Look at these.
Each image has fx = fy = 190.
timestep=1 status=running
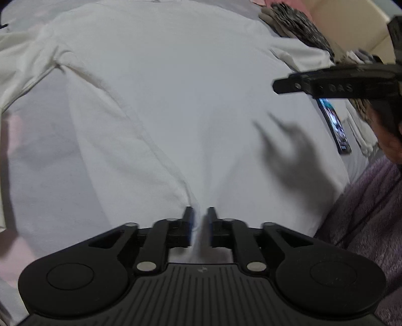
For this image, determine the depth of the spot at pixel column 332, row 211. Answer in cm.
25.8 cm.
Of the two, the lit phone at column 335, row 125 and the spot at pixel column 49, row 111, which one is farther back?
The lit phone at column 335, row 125.
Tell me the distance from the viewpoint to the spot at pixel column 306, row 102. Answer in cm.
32.7 cm.
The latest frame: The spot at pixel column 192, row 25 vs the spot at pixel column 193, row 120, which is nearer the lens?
The spot at pixel column 193, row 120.
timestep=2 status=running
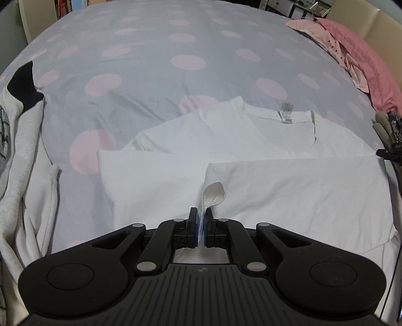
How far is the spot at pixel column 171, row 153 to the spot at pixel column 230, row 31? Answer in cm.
49.8 cm.
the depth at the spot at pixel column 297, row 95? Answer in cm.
33.7 cm.
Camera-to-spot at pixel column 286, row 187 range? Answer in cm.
20.7 cm.
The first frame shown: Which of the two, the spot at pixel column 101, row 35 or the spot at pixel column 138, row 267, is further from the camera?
The spot at pixel column 101, row 35.
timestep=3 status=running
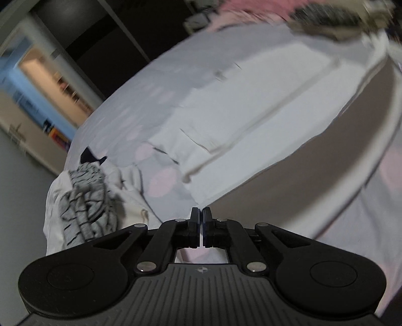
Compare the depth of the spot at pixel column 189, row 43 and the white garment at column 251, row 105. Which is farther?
The spot at pixel column 189, row 43.
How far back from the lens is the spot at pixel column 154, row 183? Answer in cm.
36.6 cm.
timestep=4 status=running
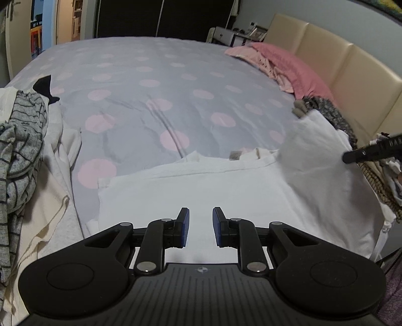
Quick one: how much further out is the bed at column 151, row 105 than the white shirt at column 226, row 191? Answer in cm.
12.9 cm.
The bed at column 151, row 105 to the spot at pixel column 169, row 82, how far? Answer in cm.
17.2 cm.
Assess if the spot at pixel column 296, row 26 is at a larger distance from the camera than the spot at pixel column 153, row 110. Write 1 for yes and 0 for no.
1
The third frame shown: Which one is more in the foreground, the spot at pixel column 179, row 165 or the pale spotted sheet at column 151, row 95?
The spot at pixel column 179, row 165.
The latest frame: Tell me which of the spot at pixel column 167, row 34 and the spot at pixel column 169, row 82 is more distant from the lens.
The spot at pixel column 167, row 34.
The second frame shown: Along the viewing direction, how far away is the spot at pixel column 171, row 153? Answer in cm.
21.0 cm.
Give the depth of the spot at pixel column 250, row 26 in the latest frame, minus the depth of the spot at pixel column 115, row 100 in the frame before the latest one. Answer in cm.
64.5 cm.
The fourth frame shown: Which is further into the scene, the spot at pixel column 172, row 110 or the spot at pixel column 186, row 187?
The spot at pixel column 172, row 110.
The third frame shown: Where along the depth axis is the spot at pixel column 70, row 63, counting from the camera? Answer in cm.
165.3 cm.
